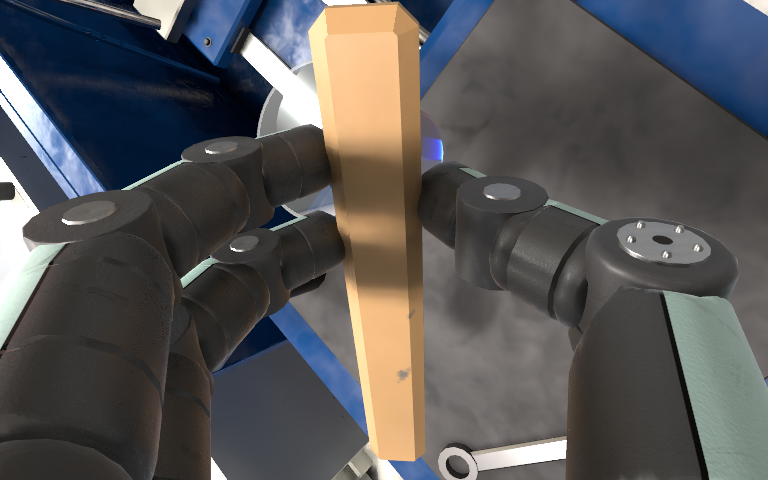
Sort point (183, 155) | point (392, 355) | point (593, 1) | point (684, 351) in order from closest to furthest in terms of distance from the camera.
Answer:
1. point (684, 351)
2. point (183, 155)
3. point (392, 355)
4. point (593, 1)

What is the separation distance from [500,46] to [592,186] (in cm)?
10.9

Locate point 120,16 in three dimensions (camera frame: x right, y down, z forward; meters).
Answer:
(-0.394, -0.334, 0.683)

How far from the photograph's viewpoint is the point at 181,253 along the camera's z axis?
9.9 cm

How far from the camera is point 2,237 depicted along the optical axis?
10.510ft

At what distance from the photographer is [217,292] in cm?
12.0

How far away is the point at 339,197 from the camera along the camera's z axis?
14.2 centimetres

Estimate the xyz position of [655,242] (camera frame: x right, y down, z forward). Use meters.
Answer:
(0.054, 0.001, 0.091)

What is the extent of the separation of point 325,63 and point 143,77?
1070mm

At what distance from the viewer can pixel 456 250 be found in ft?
0.428

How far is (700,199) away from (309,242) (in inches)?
9.22

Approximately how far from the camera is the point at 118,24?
1133 millimetres

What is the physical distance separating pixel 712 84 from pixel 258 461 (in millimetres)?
793

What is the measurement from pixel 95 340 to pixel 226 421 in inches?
32.28

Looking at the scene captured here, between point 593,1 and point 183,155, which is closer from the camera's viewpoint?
point 183,155

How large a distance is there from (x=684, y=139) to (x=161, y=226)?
10.93 inches

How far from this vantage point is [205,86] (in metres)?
1.177

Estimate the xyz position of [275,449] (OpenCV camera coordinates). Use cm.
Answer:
(-19.1, 36.9, 80.4)

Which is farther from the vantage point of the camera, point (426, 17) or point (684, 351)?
point (426, 17)

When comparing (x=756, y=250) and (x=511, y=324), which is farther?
(x=511, y=324)

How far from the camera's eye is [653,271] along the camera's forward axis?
85 millimetres

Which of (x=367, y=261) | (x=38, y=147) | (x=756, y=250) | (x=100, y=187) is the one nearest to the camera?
(x=367, y=261)

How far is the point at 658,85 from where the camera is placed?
263 millimetres
